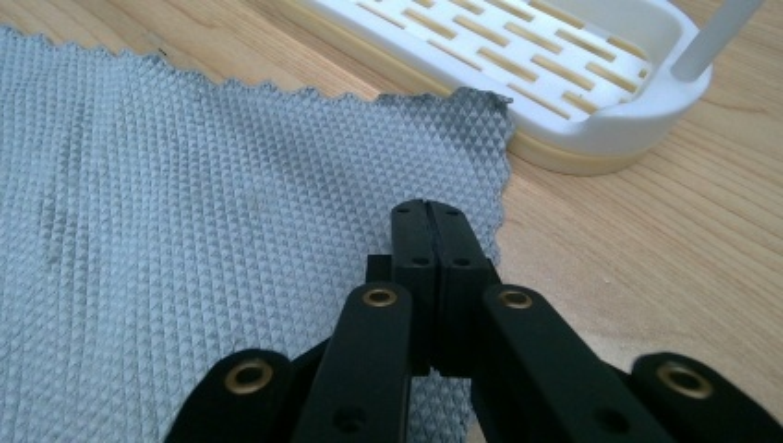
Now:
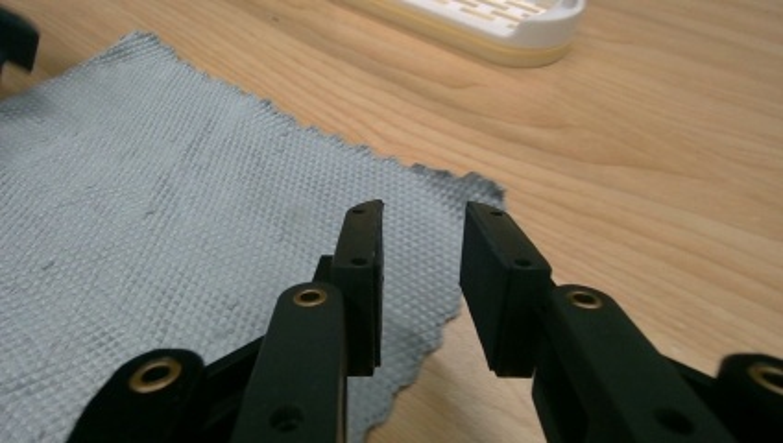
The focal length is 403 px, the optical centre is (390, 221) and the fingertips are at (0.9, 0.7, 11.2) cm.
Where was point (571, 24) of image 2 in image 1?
[668, 122]
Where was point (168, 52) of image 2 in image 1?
out of view
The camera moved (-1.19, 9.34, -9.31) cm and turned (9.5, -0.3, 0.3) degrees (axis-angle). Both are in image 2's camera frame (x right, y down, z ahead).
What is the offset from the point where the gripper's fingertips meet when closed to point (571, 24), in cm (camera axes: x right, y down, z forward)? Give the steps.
Same point in image 1: (668, 122)
Lens distortion: small
With the camera's turn undone = (668, 122) rotated by (-9.5, 0.3, -0.3) degrees = (663, 189)
Parallax in y = 189 − 24 = 165 px
Pixels from centre = 189 − 221 = -32 px
Depth = (focal length × move down − pixels from centre × move ahead) ÷ parallax = (403 × 9.34 − (-32) × (-9.31)) ÷ 165 = (3764.02 − 297.92) ÷ 165 = 3466.1 ÷ 165 = 21.0 cm
Right of the camera = (x − centre x) × depth ÷ focal length = (571 − 390) × 21.0 ÷ 403 = 9.4 cm
Down from the camera = (y − centre y) × depth ÷ focal length = (24 − 221) × 21.0 ÷ 403 = -10.3 cm
From the fingertips = (right, down, depth) − fingertips = (9.4, -10.3, 21.0) − (0.9, 0.7, 11.2) = (8.5, -11.0, 9.8) cm
Between the fingers? no
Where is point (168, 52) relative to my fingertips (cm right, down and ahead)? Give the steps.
Same point in image 1: out of view, so can't triangulate
Estimated depth ≈ 22.8 cm
Right of the camera ≈ -12.7 cm
Down from the camera ≈ -9.7 cm
From the fingertips = (right, down, depth) − fingertips = (-12.7, -9.7, 22.8) − (0.9, 0.7, 11.2) = (-13.6, -10.4, 11.6) cm
Between the fingers? no
